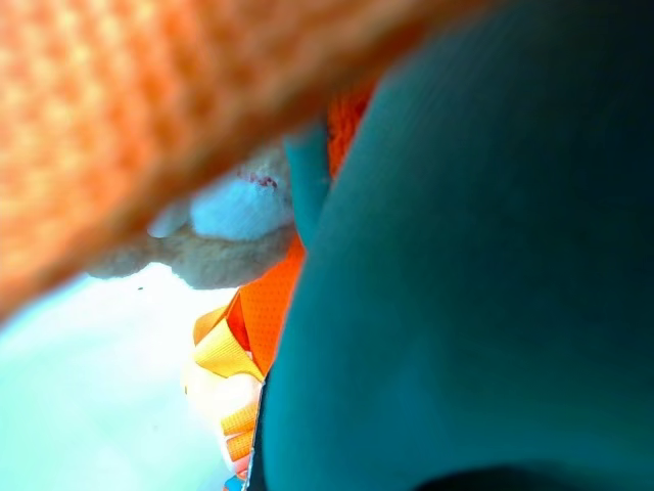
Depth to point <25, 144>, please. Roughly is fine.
About 3 in.
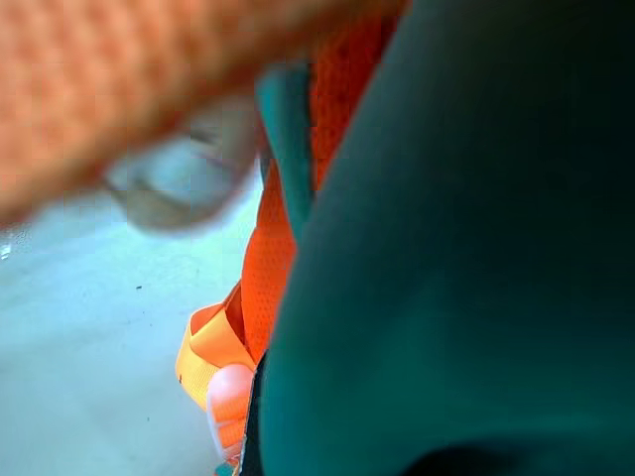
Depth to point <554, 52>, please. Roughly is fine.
About 2 in.
